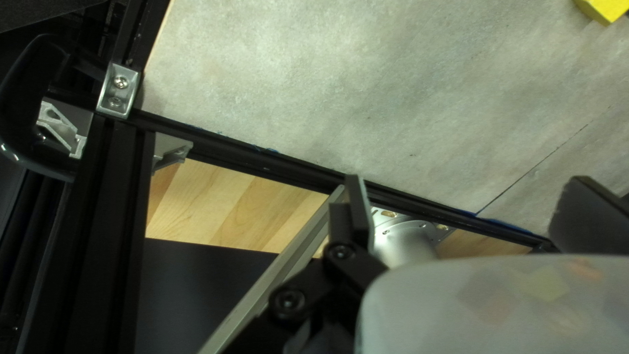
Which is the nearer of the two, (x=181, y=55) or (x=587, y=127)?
(x=181, y=55)

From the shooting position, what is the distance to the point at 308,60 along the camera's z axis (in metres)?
0.272

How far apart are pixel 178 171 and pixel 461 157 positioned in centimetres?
31.6

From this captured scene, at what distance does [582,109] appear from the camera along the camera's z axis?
16.23 inches

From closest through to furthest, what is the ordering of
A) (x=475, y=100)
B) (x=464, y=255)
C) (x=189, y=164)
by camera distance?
(x=189, y=164) → (x=475, y=100) → (x=464, y=255)

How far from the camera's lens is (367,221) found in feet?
0.372

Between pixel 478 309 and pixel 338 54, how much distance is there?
0.790ft

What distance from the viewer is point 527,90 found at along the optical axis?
1.193 ft

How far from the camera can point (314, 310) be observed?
96mm

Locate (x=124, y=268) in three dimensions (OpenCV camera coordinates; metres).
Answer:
(-0.096, 0.046, 0.177)

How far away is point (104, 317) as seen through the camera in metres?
0.151

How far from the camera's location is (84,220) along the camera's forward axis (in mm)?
181

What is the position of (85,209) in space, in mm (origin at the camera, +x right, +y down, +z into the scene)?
(-121, 17, 184)

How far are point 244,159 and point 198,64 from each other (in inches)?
3.43

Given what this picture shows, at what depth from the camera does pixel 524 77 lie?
0.348m

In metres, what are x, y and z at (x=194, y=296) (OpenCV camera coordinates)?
(-0.170, 0.169, 0.495)

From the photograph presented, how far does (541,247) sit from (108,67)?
0.723 m

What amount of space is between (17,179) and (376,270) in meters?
0.590

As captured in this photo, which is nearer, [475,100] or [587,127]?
[475,100]

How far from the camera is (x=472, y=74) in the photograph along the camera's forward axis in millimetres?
328

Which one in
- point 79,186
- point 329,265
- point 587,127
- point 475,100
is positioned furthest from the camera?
point 587,127

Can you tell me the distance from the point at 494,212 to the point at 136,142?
1.657 feet

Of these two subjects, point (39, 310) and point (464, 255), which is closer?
point (39, 310)
